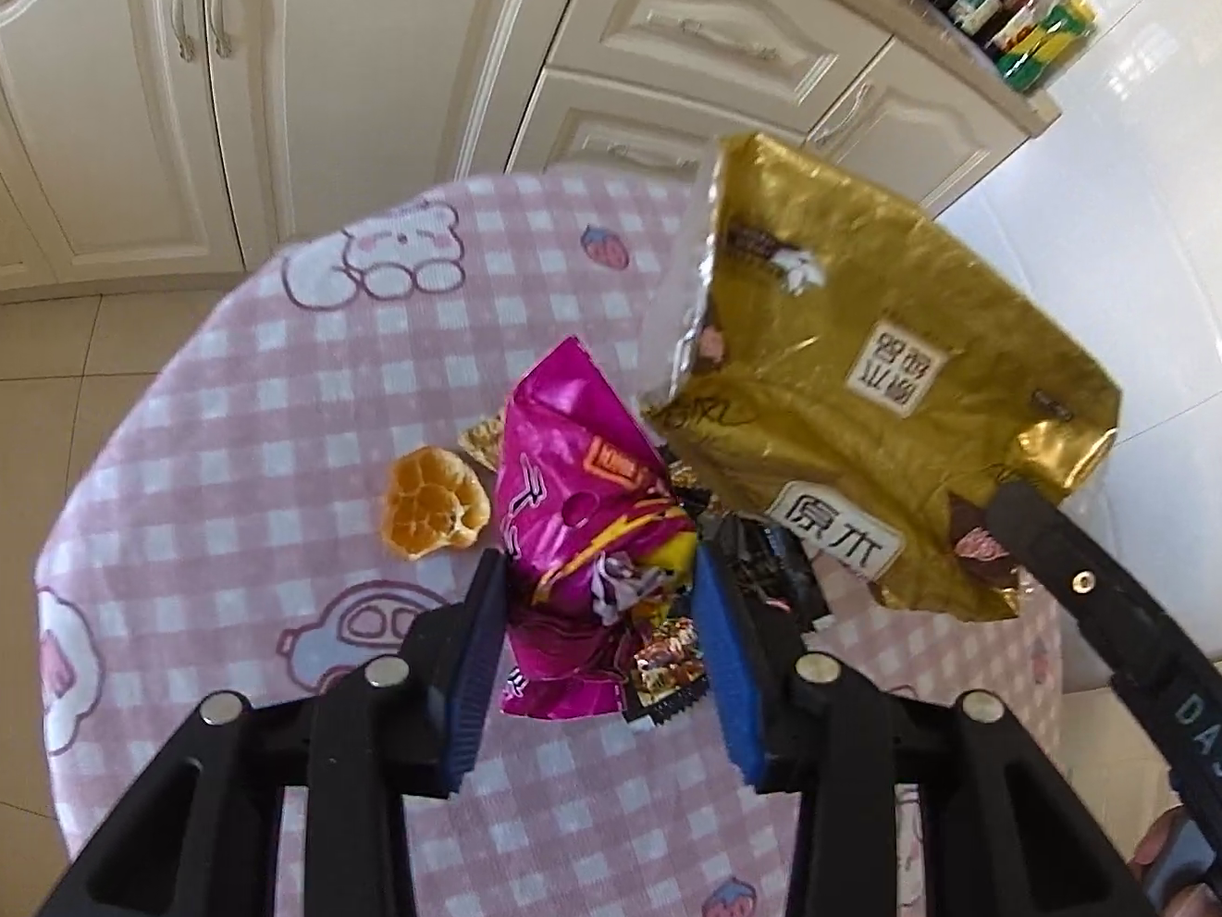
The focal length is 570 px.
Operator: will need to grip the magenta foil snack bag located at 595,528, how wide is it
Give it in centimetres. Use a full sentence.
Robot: The estimated width of the magenta foil snack bag located at 595,528 is 4.0 centimetres.
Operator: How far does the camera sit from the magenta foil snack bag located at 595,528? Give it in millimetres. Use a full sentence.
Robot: The camera sees the magenta foil snack bag located at 595,528 at a depth of 112 millimetres.
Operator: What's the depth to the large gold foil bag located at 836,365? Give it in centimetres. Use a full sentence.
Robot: In this image, the depth of the large gold foil bag located at 836,365 is roughly 12.9 centimetres.
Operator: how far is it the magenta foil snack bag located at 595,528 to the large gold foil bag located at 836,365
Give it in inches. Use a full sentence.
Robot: A straight line from the magenta foil snack bag located at 595,528 to the large gold foil bag located at 836,365 would be 2.8 inches long.
